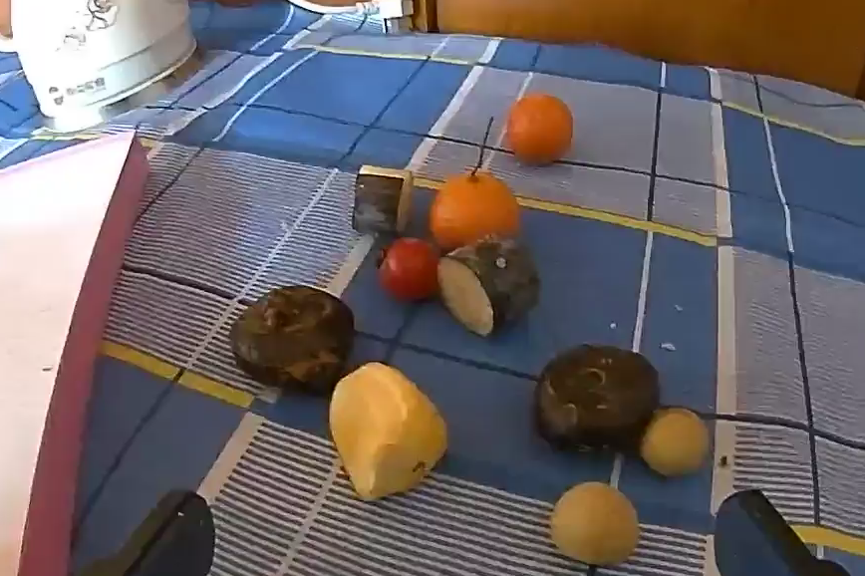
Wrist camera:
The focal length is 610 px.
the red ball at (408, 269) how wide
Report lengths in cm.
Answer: 2.5 centimeters.
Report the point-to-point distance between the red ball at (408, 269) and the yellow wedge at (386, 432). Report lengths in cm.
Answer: 8.5 centimeters.
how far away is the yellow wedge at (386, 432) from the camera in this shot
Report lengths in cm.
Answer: 18.3 centimeters.
